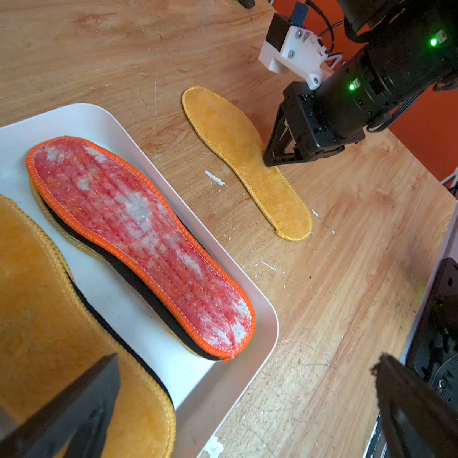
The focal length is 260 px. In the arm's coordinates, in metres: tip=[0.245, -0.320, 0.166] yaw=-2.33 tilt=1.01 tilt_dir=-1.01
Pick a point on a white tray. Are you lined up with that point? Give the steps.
White tray: at (205, 385)
Going straight down, the gripper lands at: (180, 368)
Gap right in the image ≈ 0.022 m
Gap up in the image ≈ -0.013 m
Image right, in the arm's axes = (cos(yaw), sin(yaw)) = (cos(-2.33), sin(-2.33)) = (-0.688, -0.725)
Image up, in the arm's axes = (-sin(yaw), cos(yaw)) = (0.725, -0.688)
Move = gap right × image right + gap up × image up = 0.022 × (-0.688, -0.725) + (-0.013) × (0.725, -0.688) = (-0.025, -0.007) m
New position = tip + move = (0.245, -0.320) + (-0.025, -0.007) = (0.220, -0.327) m
Length of the move = √((-0.025)² + (-0.007)²) = 0.026 m
Lined up (within 0.02 m)? 0.026 ≥ 0.02, so no
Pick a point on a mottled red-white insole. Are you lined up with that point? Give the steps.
Mottled red-white insole: at (100, 196)
Going straight down, the gripper lands at: (180, 368)
Gap right in the image ≈ -0.085 m
Gap up in the image ≈ 0.121 m
Image right, in the arm's axes = (cos(yaw), sin(yaw)) = (cos(-2.33), sin(-2.33)) = (-0.688, -0.725)
Image up, in the arm's axes = (-sin(yaw), cos(yaw)) = (0.725, -0.688)
Move = gap right × image right + gap up × image up = -0.085 × (-0.688, -0.725) + 0.121 × (0.725, -0.688) = (0.146, -0.022) m
New position = tip + move = (0.245, -0.320) + (0.146, -0.022) = (0.391, -0.342) m
Length of the move = √(0.146² + (-0.022)²) = 0.148 m
Lined up (within 0.02 m)? 0.148 ≥ 0.02, so no
